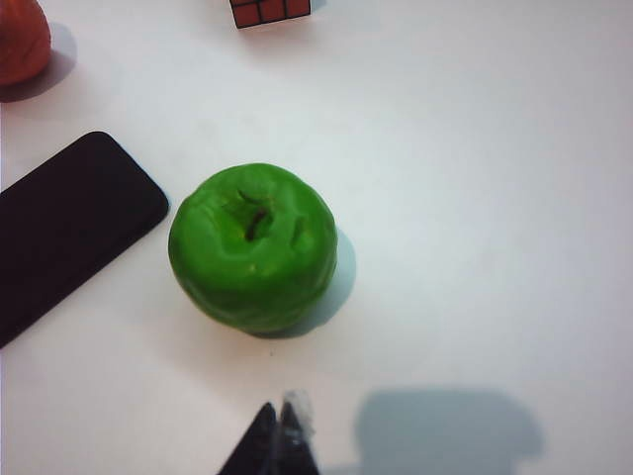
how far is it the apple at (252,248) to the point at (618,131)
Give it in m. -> 0.253
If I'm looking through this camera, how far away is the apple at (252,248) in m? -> 0.196
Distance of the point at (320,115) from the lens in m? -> 0.304
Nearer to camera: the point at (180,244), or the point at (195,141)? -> point at (180,244)
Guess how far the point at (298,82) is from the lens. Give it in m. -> 0.315
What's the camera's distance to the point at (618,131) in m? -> 0.292
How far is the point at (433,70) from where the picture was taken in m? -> 0.315
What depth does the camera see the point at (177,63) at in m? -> 0.325
